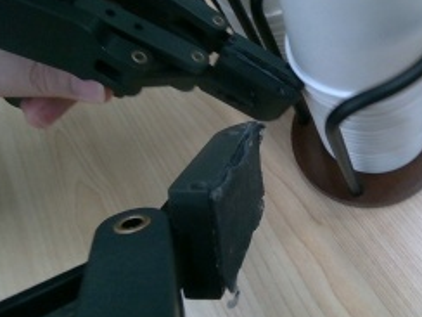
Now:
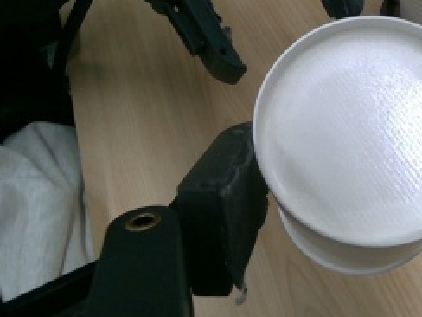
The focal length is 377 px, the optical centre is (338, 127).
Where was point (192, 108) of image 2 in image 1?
[43, 177]
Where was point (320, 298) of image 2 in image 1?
out of view
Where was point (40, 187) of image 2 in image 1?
out of view
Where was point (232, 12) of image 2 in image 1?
hidden
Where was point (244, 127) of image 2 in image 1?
on the gripper
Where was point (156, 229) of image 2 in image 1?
on the gripper
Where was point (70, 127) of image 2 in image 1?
out of view
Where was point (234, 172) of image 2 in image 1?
on the gripper
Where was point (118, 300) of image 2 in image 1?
on the gripper
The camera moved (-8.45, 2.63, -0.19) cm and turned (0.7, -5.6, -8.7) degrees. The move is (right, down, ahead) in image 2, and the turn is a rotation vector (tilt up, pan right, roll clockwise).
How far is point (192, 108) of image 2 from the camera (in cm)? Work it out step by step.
Match in image 1: (43, 177)
Lens distortion: small
Corrected for the turn = (43, 177) rotated by (-0.7, 5.6, 8.7) degrees = (94, 139)
Parallax in x = 94 - 192 = -98 px
Pixels from centre = 94 - 338 = -244 px
Depth = (focal length * move right - pixels from centre * move ahead) / parallax = (377 * (-8.45) - (-244) * (-0.19)) / (-98) = (-3185.65 - 46.36) / (-98) = -3232.01 / (-98) = 33.0 cm
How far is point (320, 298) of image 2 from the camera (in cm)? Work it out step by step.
Match in image 1: out of view, so can't triangulate
Estimated depth ≈ 23.3 cm
